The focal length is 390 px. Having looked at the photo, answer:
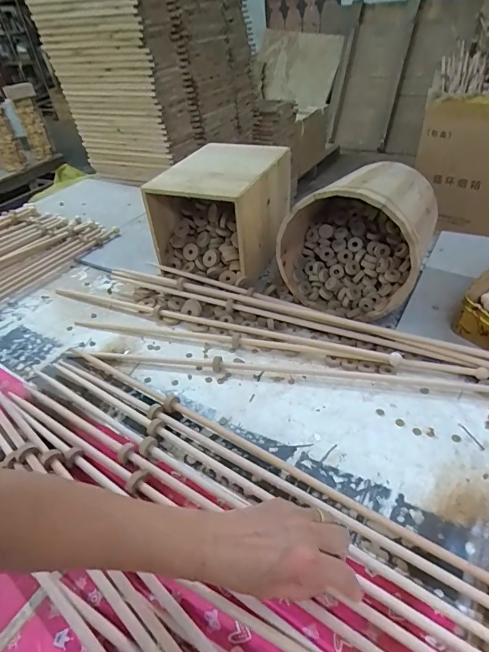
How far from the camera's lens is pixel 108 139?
1326 millimetres

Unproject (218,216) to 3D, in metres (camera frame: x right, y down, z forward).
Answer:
(-0.051, -0.217, 0.764)

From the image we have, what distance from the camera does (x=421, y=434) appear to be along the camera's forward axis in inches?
19.59

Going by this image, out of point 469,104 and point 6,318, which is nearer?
point 6,318

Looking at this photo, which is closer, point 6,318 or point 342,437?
point 342,437

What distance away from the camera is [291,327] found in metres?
0.670

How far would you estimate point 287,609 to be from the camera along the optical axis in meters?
0.363

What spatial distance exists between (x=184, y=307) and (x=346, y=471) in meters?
0.400

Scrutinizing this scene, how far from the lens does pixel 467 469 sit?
45.4cm

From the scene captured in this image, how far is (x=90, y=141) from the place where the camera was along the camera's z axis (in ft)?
4.627

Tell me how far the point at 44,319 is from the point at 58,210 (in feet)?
1.832

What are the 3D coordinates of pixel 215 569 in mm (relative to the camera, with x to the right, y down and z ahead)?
(-24, 199, 316)

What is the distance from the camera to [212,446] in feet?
1.664

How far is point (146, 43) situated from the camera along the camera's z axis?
3.265 ft

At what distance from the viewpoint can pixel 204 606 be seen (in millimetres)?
374

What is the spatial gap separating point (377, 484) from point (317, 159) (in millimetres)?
2523

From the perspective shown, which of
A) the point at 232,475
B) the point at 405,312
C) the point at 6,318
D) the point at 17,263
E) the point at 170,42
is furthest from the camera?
the point at 170,42

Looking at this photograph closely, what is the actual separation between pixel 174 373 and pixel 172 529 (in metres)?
0.316

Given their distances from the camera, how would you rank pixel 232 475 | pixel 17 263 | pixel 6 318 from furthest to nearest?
pixel 17 263, pixel 6 318, pixel 232 475

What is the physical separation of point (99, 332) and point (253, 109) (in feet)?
4.163

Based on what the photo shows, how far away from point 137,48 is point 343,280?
3.088ft

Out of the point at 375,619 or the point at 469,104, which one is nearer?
the point at 375,619

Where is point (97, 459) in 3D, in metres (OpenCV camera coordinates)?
(-0.189, 0.172, 0.497)
